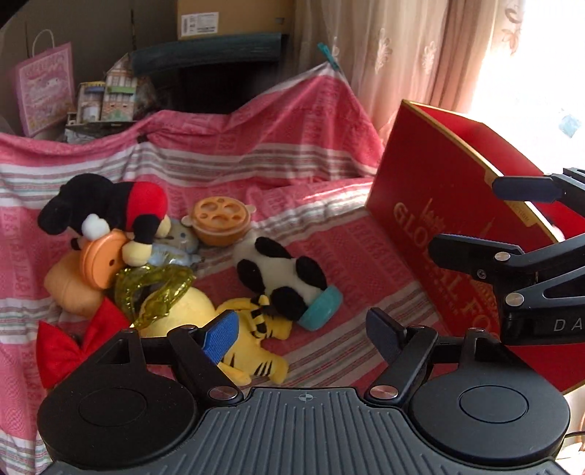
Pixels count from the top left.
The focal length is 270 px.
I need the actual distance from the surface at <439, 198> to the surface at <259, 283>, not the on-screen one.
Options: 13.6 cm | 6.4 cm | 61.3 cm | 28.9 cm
28.9 cm
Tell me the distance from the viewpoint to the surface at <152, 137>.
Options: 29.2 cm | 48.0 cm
48.0 cm
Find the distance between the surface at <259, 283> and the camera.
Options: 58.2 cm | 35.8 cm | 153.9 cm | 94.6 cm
35.8 cm
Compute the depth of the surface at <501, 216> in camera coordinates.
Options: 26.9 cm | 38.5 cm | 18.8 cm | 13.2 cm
26.9 cm
